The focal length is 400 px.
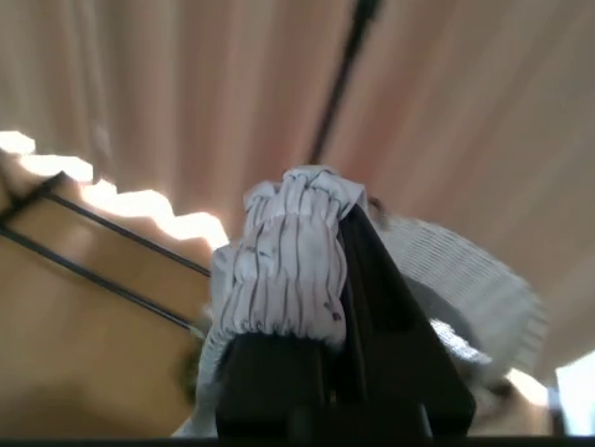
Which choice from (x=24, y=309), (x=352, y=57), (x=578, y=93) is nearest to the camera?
(x=352, y=57)

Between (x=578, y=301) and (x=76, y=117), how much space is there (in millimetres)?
1288

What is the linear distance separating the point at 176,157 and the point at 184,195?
5.23 inches

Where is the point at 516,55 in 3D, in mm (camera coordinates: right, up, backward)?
(345, 265, -638)

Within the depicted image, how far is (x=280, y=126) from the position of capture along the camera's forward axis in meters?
0.87

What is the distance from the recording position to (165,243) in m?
1.12

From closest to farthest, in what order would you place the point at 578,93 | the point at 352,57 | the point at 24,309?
1. the point at 352,57
2. the point at 578,93
3. the point at 24,309

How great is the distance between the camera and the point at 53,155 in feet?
3.87

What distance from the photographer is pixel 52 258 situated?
1020mm

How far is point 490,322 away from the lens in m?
0.78

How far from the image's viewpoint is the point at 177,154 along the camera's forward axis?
39.04 inches

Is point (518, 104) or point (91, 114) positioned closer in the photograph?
point (518, 104)

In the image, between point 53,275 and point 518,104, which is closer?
point 518,104

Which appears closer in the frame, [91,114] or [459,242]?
[459,242]

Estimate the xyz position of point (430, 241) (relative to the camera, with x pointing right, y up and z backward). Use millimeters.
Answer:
(250, -33, -763)

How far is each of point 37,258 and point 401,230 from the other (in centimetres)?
89.9

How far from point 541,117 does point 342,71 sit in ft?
1.33

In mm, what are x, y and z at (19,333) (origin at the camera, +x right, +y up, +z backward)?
(-628, -248, -891)

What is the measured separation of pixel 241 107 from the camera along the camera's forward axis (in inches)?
32.73

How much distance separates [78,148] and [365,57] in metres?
0.80

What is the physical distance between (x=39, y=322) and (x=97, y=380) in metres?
0.20

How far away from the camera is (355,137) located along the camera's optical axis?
817mm

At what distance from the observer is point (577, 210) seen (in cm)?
78.9
